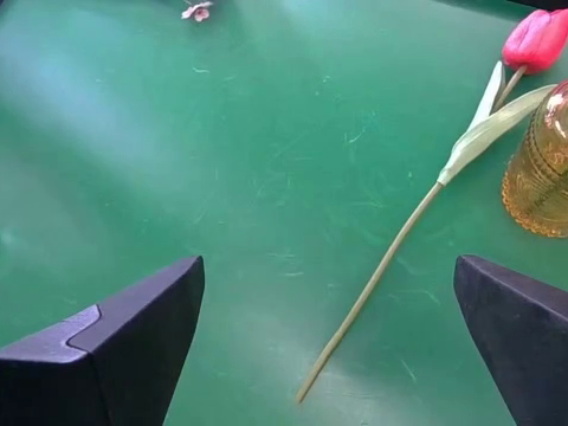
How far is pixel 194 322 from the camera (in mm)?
100

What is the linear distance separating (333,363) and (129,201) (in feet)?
0.768

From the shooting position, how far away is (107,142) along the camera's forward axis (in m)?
0.398

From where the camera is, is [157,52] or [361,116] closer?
[361,116]

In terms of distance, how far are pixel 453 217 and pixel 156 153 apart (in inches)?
10.60

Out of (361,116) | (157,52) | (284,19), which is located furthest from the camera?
(157,52)

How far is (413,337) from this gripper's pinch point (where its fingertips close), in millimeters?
171

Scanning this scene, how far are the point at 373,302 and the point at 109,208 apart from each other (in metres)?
0.258

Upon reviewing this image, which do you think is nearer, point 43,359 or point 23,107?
point 43,359

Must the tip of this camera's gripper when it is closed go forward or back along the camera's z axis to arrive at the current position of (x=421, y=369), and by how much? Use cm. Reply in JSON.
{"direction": "forward", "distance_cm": 13.5}

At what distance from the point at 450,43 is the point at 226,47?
209 millimetres

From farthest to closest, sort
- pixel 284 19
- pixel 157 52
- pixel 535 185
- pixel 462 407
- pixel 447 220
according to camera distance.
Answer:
pixel 157 52, pixel 284 19, pixel 447 220, pixel 462 407, pixel 535 185

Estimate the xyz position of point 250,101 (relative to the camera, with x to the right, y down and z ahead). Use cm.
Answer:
(-3.0, -10.2, 35.3)

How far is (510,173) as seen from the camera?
0.766 feet

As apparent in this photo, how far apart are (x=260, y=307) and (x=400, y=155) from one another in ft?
0.514

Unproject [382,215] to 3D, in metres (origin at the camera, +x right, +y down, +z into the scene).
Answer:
(0.073, 0.002, 0.281)

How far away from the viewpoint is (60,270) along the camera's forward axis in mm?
368

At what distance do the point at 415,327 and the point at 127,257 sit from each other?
248mm

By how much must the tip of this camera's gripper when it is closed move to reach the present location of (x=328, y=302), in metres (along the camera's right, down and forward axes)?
(0.016, 0.046, 0.168)

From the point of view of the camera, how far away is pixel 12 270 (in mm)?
389

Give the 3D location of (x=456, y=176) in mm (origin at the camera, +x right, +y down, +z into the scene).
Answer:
(125, -26, 272)

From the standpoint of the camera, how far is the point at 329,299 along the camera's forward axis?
0.908 feet

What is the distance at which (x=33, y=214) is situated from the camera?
40.2cm

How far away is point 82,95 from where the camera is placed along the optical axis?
0.433 metres

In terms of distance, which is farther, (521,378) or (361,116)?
(361,116)

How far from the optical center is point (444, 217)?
0.266m

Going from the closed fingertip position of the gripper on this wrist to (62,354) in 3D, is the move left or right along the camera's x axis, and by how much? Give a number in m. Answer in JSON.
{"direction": "left", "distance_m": 0.048}
